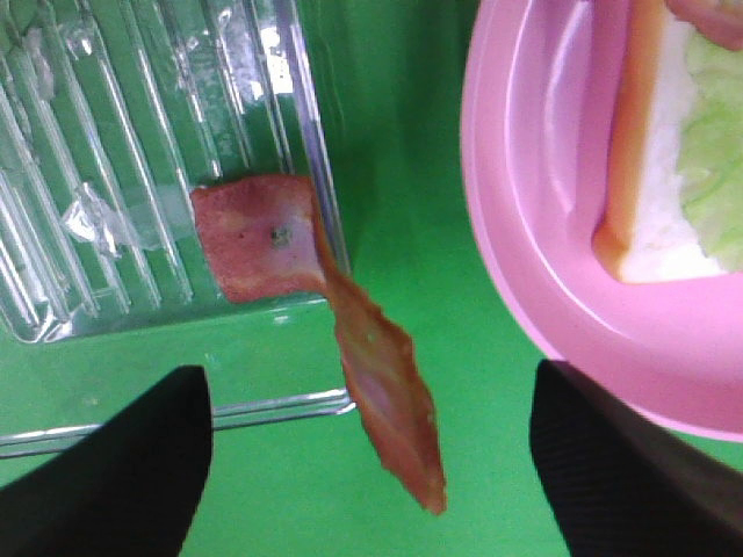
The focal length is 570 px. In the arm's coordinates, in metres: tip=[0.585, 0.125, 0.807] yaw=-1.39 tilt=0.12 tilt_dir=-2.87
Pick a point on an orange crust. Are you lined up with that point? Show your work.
Orange crust: pixel (612, 238)
Going straight down, the gripper lands at: (368, 403)
Gap right in the picture: about 0.072 m
Gap up in the picture: about 0.012 m
Picture right, in the arm's axes = (cos(yaw), sin(yaw)) = (cos(-1.39), sin(-1.39)) = (0.180, -0.984)
Picture up, in the arm's axes = (-sin(yaw), cos(yaw)) = (0.984, 0.180)
Move = gap right * picture right + gap up * picture up = 0.072 * (0.180, -0.984) + 0.012 * (0.984, 0.180) = (0.025, -0.069) m
New position = tip + move = (0.585, 0.125) + (0.025, -0.069) = (0.610, 0.056) m
Length of the move = sqrt(0.025^2 + (-0.069)^2) = 0.073 m
Lined up (within 0.02 m)? 0.073 >= 0.02, so no
